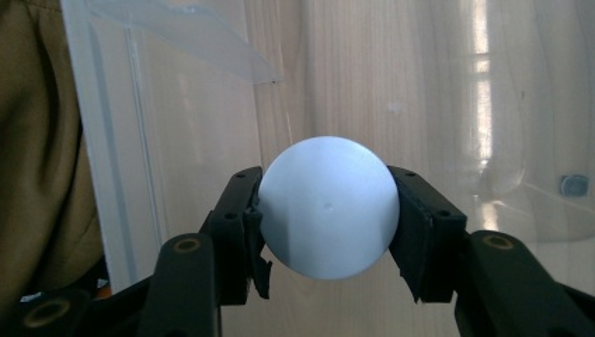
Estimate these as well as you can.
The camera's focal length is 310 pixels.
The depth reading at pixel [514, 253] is 62 millimeters.
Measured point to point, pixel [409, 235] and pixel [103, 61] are 178 millimeters apart.
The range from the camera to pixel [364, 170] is 80 millimeters.
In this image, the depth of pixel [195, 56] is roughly 158 millimeters.
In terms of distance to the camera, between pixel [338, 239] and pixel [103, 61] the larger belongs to pixel [103, 61].
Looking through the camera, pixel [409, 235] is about 78 millimeters away.
